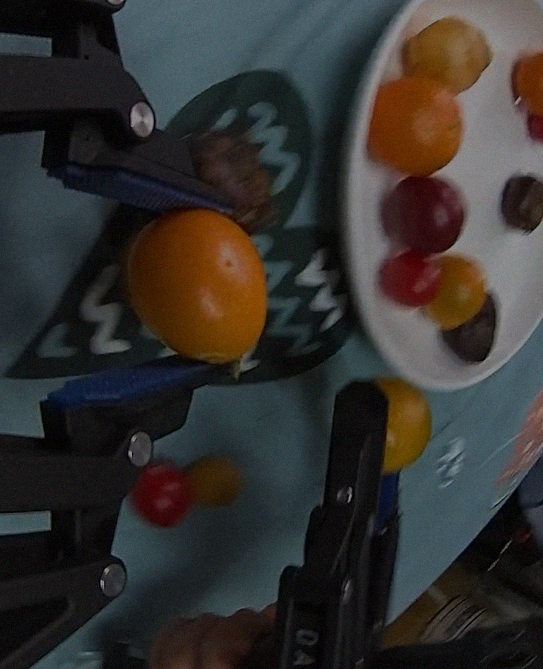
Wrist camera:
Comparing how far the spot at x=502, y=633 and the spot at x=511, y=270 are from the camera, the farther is the spot at x=511, y=270.
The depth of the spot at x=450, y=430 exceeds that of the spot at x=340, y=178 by 0.13 meters.
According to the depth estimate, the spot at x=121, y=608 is 0.22 meters from the camera.
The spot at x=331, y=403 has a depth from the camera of 0.25 meters.
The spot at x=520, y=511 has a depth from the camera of 0.90 meters.
